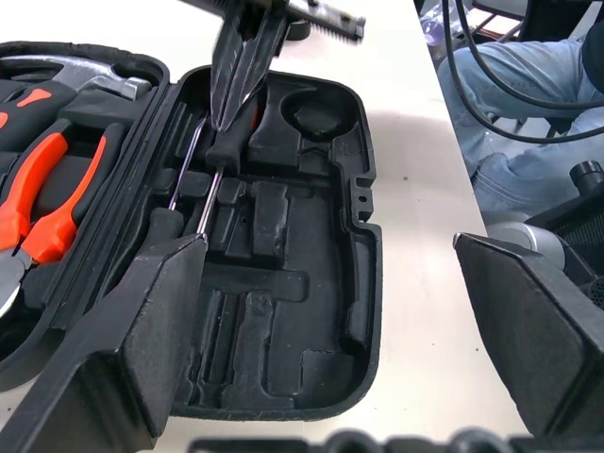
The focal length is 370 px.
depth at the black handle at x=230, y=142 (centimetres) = 24.2
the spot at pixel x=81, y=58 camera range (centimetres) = 27.5
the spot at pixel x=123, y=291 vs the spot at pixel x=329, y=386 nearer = spot at pixel x=123, y=291
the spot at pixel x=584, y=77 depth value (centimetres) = 85.1
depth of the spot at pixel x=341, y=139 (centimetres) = 26.0
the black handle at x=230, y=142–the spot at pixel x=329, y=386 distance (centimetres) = 15.8
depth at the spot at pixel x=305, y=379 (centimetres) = 17.6
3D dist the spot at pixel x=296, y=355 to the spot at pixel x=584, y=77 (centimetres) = 101.8
